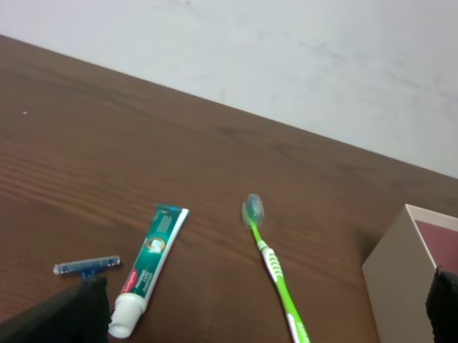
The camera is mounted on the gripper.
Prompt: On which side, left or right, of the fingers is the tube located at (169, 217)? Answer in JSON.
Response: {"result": "left"}

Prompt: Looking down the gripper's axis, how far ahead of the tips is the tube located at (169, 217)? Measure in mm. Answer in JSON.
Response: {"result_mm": 202}

